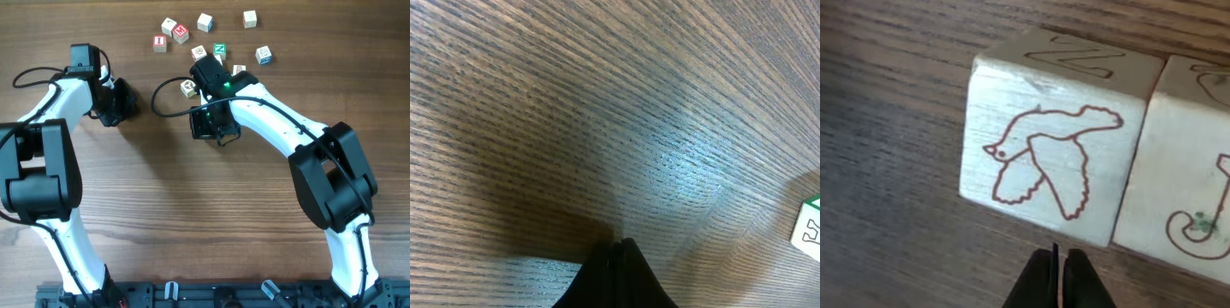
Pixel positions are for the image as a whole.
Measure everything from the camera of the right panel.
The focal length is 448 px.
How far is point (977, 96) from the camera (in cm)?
7.7
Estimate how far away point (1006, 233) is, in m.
0.125
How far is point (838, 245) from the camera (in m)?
0.152
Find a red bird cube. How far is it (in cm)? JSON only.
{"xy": [1050, 156], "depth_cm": 7.6}
